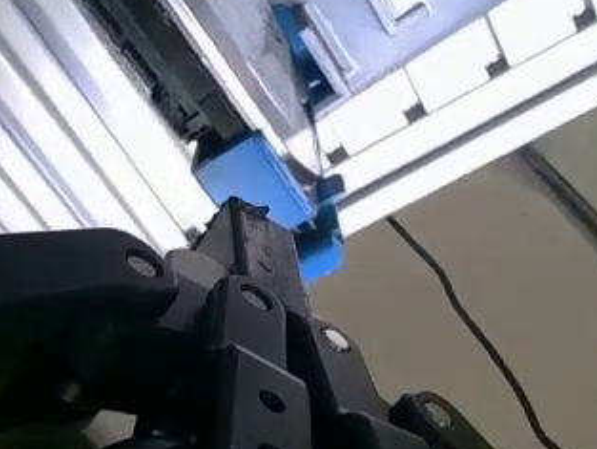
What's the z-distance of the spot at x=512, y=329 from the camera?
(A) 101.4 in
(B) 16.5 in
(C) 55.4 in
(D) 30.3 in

(C) 55.4 in

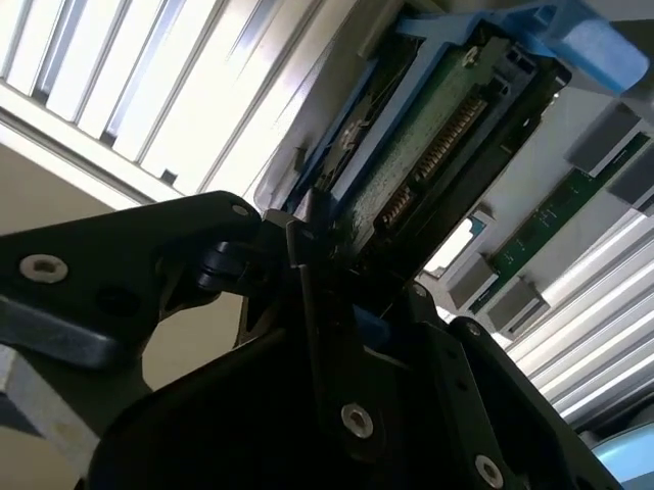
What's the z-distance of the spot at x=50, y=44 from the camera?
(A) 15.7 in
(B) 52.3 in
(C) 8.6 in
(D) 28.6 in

(C) 8.6 in

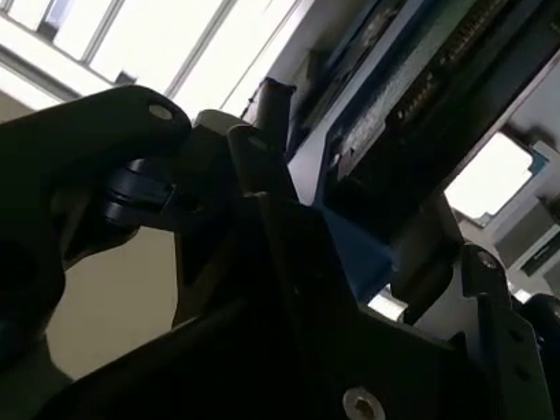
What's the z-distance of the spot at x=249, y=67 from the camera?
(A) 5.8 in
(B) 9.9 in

(B) 9.9 in

